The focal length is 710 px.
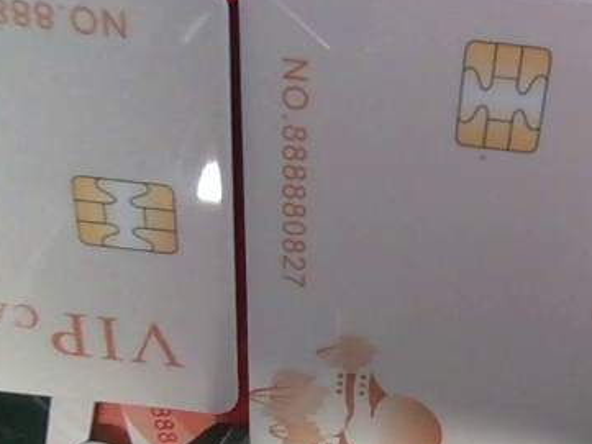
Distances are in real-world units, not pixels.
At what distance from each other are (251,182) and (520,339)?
36 millimetres

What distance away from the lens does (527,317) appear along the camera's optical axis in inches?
3.09

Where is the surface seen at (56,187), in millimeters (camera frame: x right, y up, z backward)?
(-25, 4, -84)

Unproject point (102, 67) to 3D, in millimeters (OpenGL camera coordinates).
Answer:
(-19, 16, -77)

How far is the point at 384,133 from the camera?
7.3 centimetres

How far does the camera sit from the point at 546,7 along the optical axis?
6.4 cm

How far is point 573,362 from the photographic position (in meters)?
0.080

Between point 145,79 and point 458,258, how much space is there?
3.8 cm

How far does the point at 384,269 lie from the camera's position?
8.0 centimetres

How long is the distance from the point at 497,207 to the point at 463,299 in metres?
0.012

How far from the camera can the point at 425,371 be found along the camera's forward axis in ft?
0.278

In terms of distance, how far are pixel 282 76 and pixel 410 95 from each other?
0.51 inches

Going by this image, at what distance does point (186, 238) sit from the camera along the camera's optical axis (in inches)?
3.30

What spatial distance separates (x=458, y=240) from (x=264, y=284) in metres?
0.023

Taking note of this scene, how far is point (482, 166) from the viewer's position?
72mm

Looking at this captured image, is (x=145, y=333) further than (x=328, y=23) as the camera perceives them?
Yes

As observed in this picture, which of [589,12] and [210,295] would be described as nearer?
[589,12]

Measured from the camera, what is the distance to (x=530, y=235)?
0.074m

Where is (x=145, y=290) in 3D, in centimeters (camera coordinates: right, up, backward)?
(-1.7, -0.8, -8.8)

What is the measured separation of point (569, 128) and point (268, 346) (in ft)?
0.144
